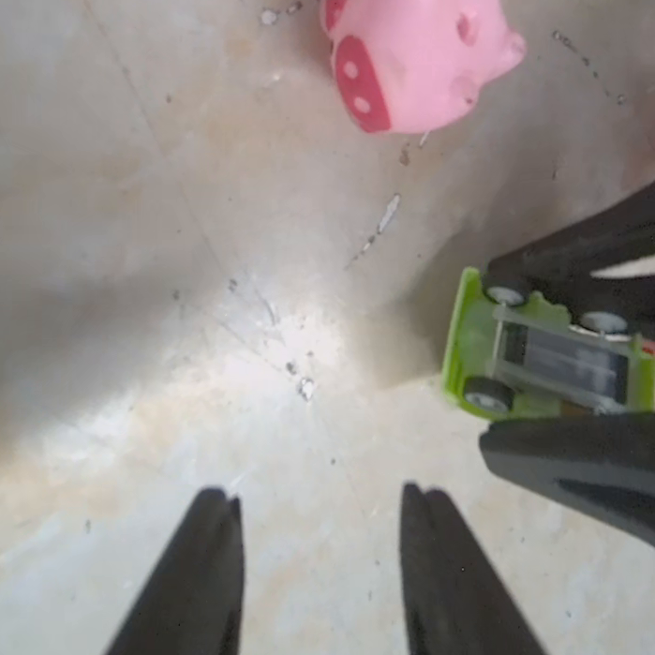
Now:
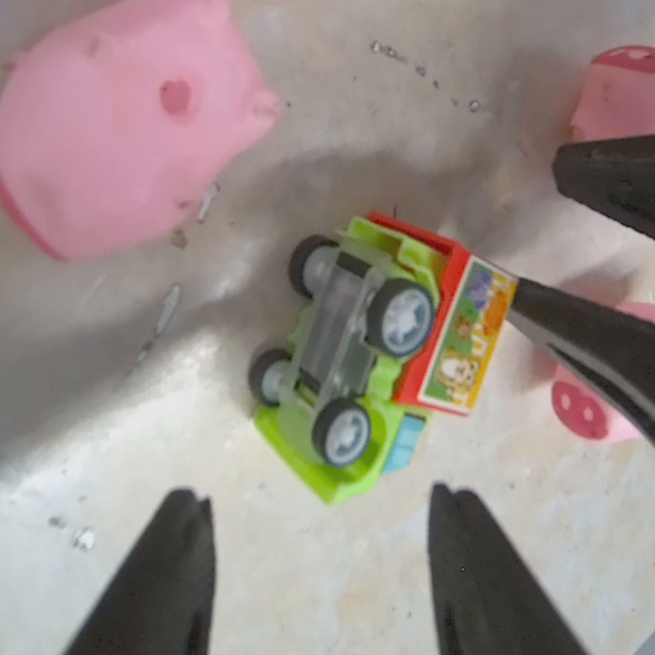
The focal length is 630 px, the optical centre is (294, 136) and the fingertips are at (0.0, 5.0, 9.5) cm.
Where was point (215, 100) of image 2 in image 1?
[486, 35]
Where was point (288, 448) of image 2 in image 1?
[446, 361]
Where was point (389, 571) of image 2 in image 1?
[510, 493]
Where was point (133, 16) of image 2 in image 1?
out of view
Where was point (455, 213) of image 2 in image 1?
[596, 185]
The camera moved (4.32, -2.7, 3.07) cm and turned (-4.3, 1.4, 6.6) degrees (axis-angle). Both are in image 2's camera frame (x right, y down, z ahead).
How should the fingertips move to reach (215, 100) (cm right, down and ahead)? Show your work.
Same point in image 1: (486, 35)
Lens distortion: small
With the camera's turn undone = (486, 35) rotated by (4.3, -1.4, -6.6) degrees = (457, -34)
Disparity in x = 457 - 215 = 242 px
Pixels from centre = 457 - 294 = 163 px
Depth = (focal length × move right - pixels from centre × move ahead) / disparity = (630 × 4.32 - 163 × 3.07) / 242 = (2721.6 - 500.41) / 242 = 2221.19 / 242 = 9.2 cm
Right of the camera = (x - centre x) × depth / focal length = (215 - 294) × 9.2 / 630 = -1.2 cm
Down from the camera = (y - centre y) × depth / focal length = (100 - 136) × 9.2 / 630 = -0.5 cm
From the fingertips = (right, down, depth) - fingertips = (-1.2, -0.5, 9.2) - (0.0, 5.0, 9.5) = (-1.2, -5.5, -0.3) cm
Would the fingertips close on that exact spot? no
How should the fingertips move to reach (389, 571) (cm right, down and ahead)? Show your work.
Same point in image 1: (510, 493)
Lens distortion: small
With the camera's turn undone = (510, 493) rotated by (4.3, -1.4, -6.6) degrees = (520, 406)
Disparity in y = 406 - 571 = -165 px
Pixels from centre = 406 - 136 = 270 px
Depth = (focal length × move down - pixels from centre × move ahead) / disparity = (630 × (-2.7) - 270 × 3.07) / (-165) = (-1701 - 828.9) / (-165) = -2529.9 / (-165) = 15.3 cm
Right of the camera ≈ 2.3 cm
Down from the camera ≈ 9.9 cm
From the fingertips = (right, down, depth) - fingertips = (2.3, 9.9, 15.3) - (0.0, 5.0, 9.5) = (2.3, 4.9, 5.8) cm
Would the fingertips close on that exact spot? no
